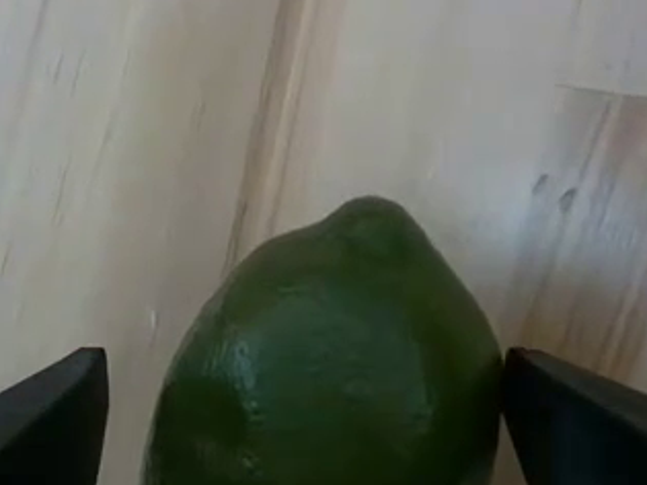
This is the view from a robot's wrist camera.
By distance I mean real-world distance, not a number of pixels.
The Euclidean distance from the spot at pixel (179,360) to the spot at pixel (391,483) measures 1.4 in.
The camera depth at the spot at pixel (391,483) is 3.6 in.
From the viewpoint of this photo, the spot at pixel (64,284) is 5.7 in away.
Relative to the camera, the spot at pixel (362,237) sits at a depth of 4.0 in.
